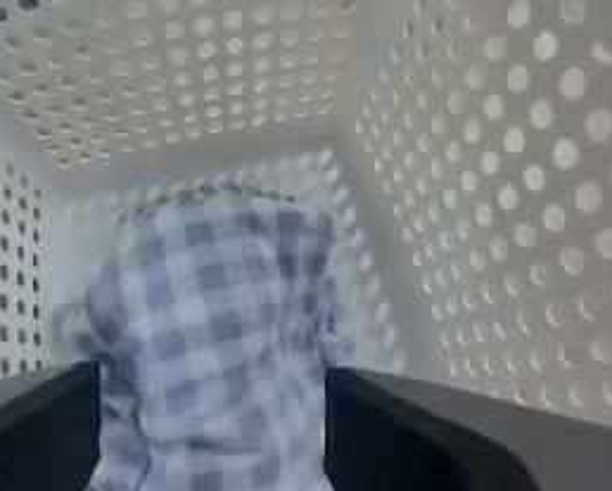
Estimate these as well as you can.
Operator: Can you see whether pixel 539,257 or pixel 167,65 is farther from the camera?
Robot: Farther: pixel 167,65
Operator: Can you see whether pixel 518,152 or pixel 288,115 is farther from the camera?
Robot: Farther: pixel 288,115
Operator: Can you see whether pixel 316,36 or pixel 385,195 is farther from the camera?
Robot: Farther: pixel 385,195
